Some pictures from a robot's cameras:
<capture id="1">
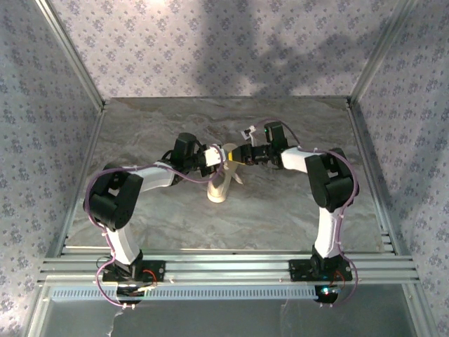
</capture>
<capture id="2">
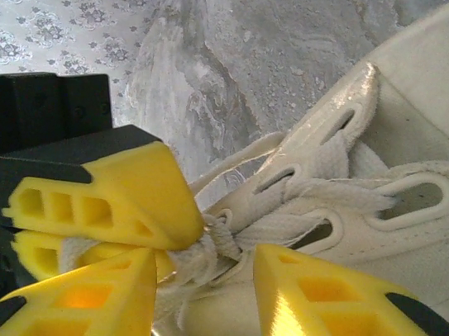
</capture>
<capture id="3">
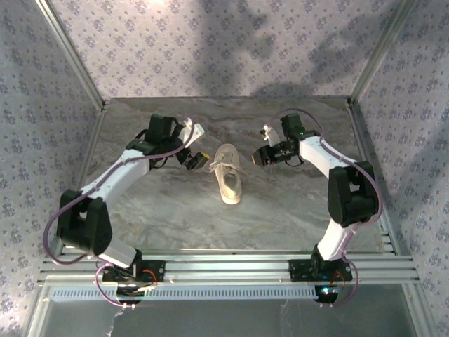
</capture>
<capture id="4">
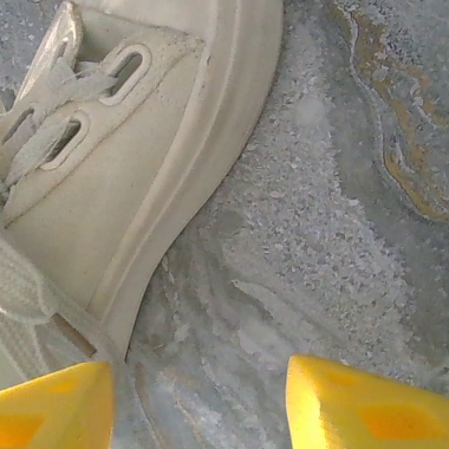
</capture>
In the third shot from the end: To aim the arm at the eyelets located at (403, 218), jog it 2.1 inches right and 0.6 inches up.
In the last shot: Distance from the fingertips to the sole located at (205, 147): 3.7 inches.
